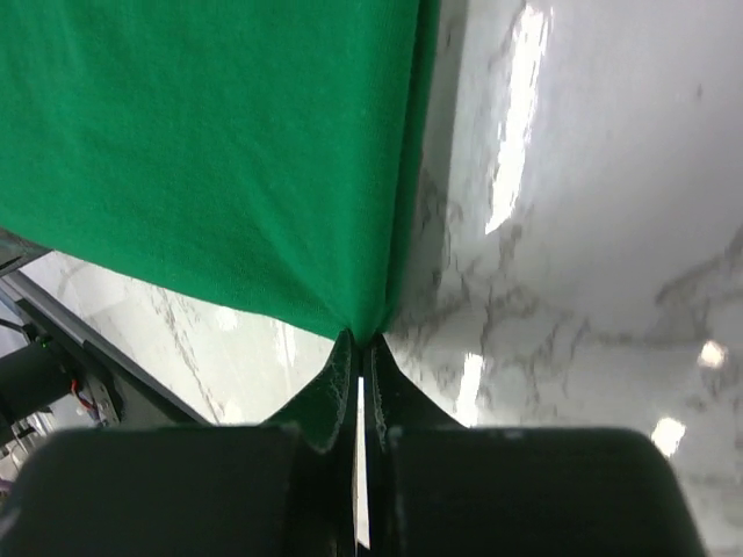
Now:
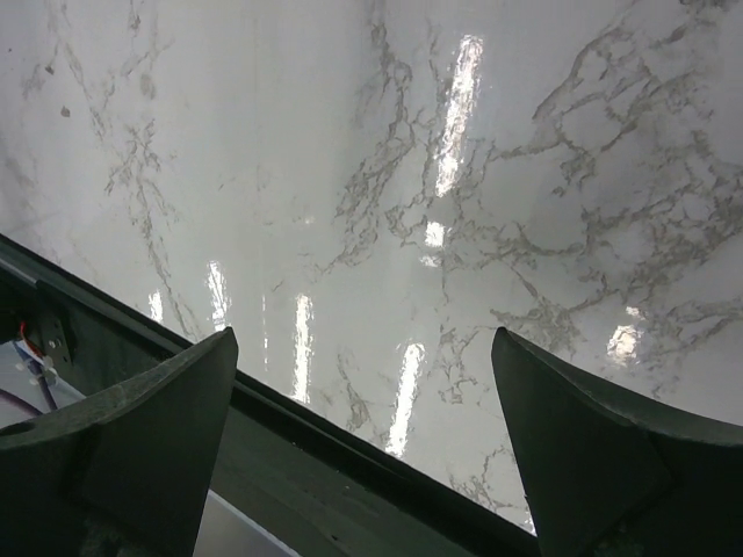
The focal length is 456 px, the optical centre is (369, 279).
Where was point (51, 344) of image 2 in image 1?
[100, 406]
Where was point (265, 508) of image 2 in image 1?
out of view
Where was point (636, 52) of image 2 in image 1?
out of view
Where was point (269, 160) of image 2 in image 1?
hidden
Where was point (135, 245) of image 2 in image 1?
[161, 332]
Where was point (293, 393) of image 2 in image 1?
hidden
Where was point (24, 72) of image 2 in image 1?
hidden
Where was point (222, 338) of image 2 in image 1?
on the gripper
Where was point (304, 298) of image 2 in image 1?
hidden
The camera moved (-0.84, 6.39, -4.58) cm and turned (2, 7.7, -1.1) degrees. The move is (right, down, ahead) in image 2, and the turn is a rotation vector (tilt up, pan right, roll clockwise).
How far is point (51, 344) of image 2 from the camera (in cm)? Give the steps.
Same point in image 1: (100, 406)
Lens distortion: small
With the camera's turn undone = (100, 406) rotated by (-2, -7.7, 1.1) degrees = (3, 430)
Disparity in y = 430 - 344 = 86 px
Pixels from centre = 430 - 279 = 151 px
Depth = (focal length · move down - pixels from centre · move ahead) / disparity = (456 · 6.39 - 151 · (-4.58)) / 86 = (2913.84 - (-691.58)) / 86 = 3605.42 / 86 = 41.9 cm
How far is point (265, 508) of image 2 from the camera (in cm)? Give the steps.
Same point in image 1: out of view, so can't triangulate
Depth ≈ 35.0 cm
